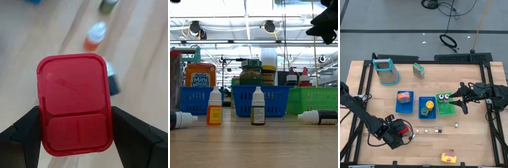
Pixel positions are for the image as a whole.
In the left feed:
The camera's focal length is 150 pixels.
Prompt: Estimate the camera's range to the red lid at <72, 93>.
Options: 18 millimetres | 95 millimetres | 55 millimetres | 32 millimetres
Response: 95 millimetres

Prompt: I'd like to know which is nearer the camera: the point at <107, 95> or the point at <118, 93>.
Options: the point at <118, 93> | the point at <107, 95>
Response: the point at <107, 95>

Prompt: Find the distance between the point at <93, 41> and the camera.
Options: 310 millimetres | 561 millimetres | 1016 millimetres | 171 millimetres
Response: 171 millimetres

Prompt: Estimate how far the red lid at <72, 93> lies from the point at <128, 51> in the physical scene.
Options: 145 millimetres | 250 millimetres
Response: 145 millimetres

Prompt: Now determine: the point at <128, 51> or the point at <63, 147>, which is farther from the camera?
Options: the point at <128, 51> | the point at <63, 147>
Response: the point at <128, 51>

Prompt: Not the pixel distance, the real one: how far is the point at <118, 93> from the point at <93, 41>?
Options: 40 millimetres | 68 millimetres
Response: 68 millimetres

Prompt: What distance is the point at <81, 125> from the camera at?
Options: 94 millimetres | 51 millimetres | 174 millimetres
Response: 94 millimetres

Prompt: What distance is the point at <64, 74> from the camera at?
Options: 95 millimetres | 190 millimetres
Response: 95 millimetres

